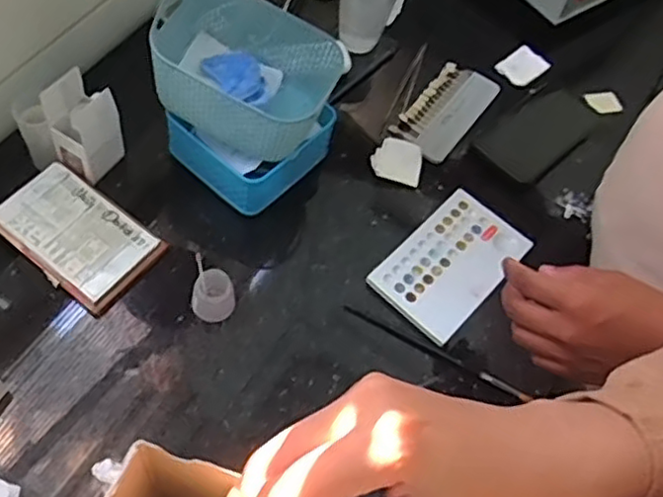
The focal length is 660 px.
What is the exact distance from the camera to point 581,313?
0.505 m

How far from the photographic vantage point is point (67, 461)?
0.525 metres

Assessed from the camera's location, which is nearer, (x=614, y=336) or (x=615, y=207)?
(x=614, y=336)

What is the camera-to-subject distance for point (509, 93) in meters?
0.867

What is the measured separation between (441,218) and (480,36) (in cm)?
47.4

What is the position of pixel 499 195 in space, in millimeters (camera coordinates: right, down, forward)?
(181, -59, 742)

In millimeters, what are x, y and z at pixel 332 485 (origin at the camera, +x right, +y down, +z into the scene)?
(0, 80, 223)

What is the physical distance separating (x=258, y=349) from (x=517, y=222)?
32.6cm

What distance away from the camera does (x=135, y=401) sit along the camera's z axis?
21.96 inches

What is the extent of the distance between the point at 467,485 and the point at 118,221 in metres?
0.479

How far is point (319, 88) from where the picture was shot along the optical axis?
26.47 inches

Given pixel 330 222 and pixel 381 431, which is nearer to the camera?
pixel 381 431

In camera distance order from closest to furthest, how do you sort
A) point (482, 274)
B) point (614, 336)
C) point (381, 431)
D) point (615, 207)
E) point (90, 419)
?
point (381, 431) < point (614, 336) < point (90, 419) < point (615, 207) < point (482, 274)

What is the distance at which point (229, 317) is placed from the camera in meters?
0.613

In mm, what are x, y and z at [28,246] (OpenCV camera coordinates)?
(-292, -2, 605)

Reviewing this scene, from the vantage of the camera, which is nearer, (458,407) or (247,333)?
(458,407)

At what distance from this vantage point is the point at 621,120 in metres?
0.860

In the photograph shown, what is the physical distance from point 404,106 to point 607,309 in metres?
0.375

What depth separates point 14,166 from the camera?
70.6cm

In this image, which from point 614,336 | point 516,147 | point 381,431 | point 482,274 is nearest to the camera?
point 381,431

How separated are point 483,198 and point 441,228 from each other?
0.082 m

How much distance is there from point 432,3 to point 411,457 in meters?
0.955

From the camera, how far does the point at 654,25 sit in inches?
43.35
